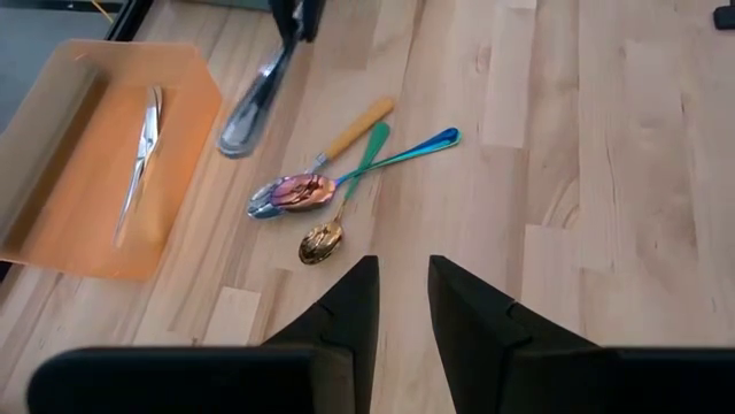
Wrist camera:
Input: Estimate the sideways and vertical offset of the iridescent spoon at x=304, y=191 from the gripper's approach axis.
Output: Move the gripper 2.9 inches left and 2.0 inches down.
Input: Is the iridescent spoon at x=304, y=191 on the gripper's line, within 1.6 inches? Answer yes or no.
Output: no
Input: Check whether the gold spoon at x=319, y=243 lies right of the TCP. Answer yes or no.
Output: no
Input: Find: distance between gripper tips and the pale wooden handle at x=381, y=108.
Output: That's about 12.8 inches.
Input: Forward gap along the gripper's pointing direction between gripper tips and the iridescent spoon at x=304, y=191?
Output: 9.8 inches ahead.
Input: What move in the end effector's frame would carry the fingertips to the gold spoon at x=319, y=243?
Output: The fingertips will meet the gold spoon at x=319, y=243 after a gripper-frame move of 2.3 inches left, 3.5 inches down and 8.5 inches forward.
